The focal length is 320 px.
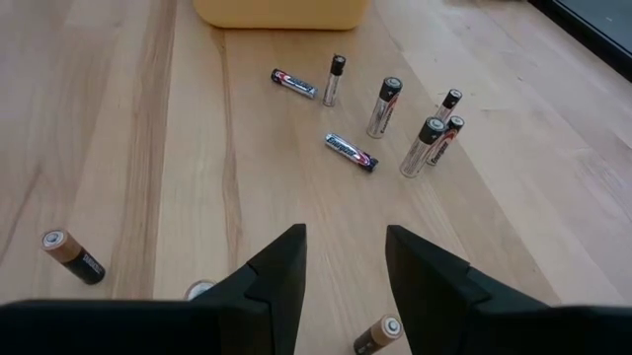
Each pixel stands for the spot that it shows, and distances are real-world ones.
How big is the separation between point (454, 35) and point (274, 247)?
0.42 metres

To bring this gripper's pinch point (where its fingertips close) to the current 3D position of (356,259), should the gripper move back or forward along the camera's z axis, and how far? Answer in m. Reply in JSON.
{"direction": "forward", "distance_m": 0.081}

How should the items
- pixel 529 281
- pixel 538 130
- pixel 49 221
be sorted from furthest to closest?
pixel 538 130 → pixel 529 281 → pixel 49 221

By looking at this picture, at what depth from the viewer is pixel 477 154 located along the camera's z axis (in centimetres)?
26.7

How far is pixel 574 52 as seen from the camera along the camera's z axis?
1.388ft

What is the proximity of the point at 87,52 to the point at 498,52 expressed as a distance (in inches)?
17.17

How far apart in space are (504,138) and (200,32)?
0.30m

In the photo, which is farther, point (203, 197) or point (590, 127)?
point (590, 127)

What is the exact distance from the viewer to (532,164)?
270 mm

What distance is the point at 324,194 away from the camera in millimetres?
216

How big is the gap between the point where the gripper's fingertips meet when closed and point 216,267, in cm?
9.7

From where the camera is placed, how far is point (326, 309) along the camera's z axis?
17.0 centimetres

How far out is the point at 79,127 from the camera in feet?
0.72

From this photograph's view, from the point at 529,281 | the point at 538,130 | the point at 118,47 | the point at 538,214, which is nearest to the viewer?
the point at 529,281

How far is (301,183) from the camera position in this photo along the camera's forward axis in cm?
21.9

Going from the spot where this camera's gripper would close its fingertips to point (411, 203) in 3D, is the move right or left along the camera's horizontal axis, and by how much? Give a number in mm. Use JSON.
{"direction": "right", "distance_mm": 54}

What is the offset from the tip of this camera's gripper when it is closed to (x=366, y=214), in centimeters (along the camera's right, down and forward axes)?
(2.1, 0.5, 10.3)

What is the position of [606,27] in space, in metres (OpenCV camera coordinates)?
(0.401, -0.213, 0.442)

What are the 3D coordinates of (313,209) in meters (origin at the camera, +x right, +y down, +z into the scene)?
(-0.004, 0.020, 0.207)

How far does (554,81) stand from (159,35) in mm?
430

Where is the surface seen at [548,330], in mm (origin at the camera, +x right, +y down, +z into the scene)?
(30, 20, 41)

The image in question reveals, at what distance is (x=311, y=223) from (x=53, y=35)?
28.4 centimetres

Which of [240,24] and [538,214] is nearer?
[538,214]

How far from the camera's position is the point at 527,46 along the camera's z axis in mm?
413

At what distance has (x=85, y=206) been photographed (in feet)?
0.60

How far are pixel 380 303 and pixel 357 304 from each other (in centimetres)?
1.3

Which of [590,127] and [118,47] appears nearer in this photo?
[118,47]
